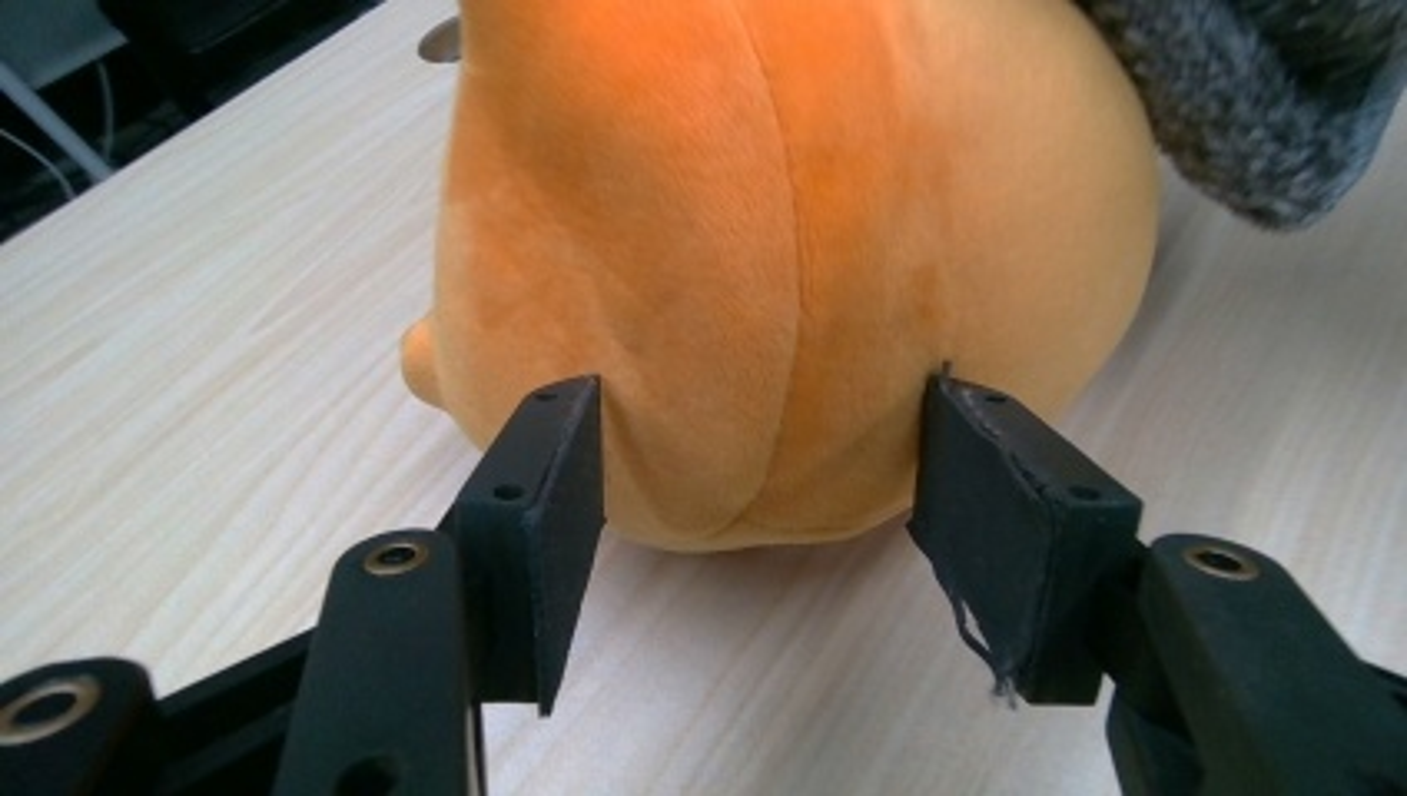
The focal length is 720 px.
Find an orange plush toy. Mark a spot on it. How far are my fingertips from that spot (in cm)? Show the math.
Where the fingertips would meet: at (765, 446), depth ≈ 11.4 cm
Orange plush toy: at (781, 250), depth ≈ 10.5 cm
Ahead = object depth − fingertip depth = 10.5 − 11.4 = -0.9 cm
Right of the fingertips ≈ 0.2 cm
Down from the fingertips ≈ -2.9 cm
Total distance = √(ahead² + right² + down²) = √((-0.9)² + 0.2² + (-2.9)²) = 3.0 cm
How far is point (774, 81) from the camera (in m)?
0.101
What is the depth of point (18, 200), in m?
1.461
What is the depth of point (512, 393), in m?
0.117
